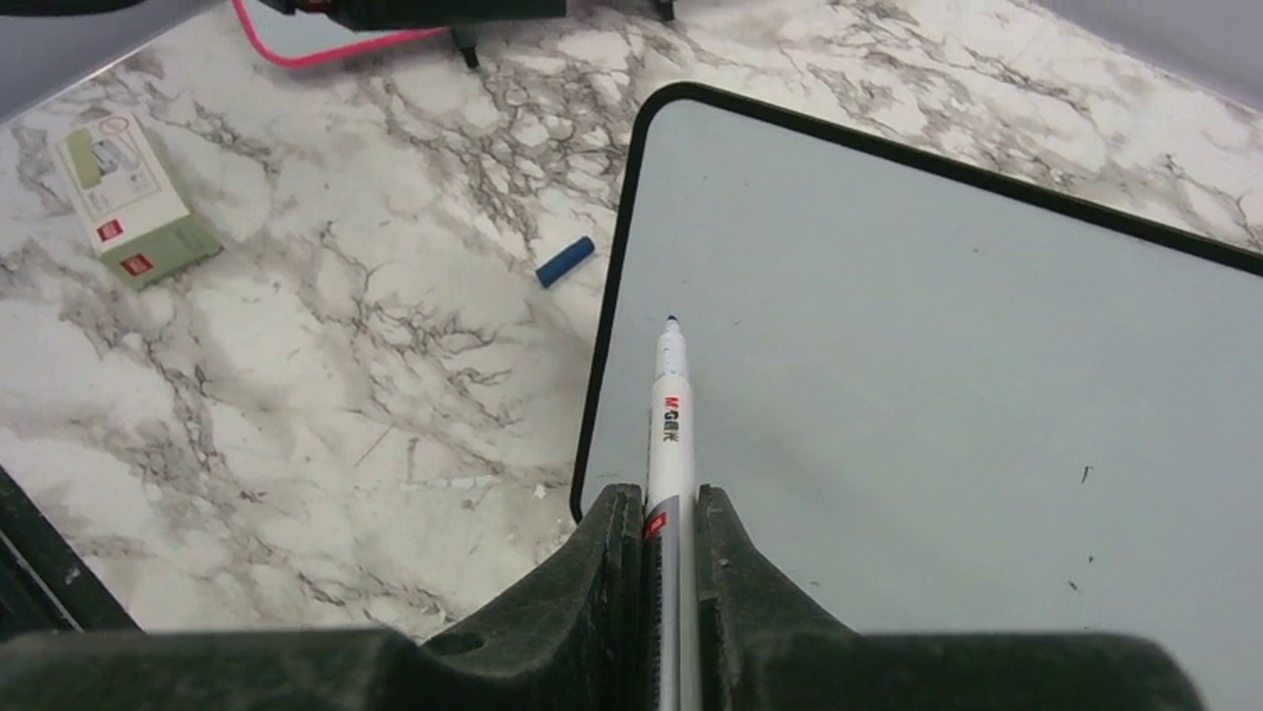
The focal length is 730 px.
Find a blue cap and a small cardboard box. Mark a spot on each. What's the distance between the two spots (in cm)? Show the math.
Blue cap: at (566, 261), depth ≈ 44.6 cm
Small cardboard box: at (132, 203), depth ≈ 42.9 cm
Offset in the image plane ≈ 25.8 cm
Depth offset = 44.6 − 42.9 = 1.7 cm
Distance = √(offset in the image plane² + depth offset²) = √(25.8² + 1.7²) = 25.9 cm
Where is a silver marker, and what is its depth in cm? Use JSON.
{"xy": [671, 422], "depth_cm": 15.7}
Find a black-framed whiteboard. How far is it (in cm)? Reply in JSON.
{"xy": [1024, 337], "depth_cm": 24.2}
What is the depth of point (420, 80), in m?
0.53
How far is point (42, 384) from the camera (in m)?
0.41
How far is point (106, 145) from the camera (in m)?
0.45
